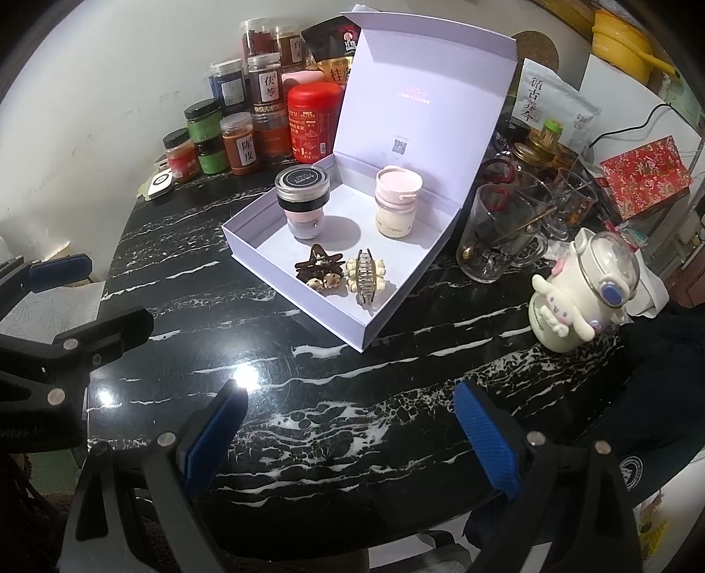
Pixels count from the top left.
The pink-lidded cream jar @ (397, 201) measures 2.2 inches across.
Of the open white gift box and the white cartoon bottle, the lower depth value goes to the white cartoon bottle.
Of the red tin and the black-lidded jar @ (304, 199), the one sitting further away is the red tin.
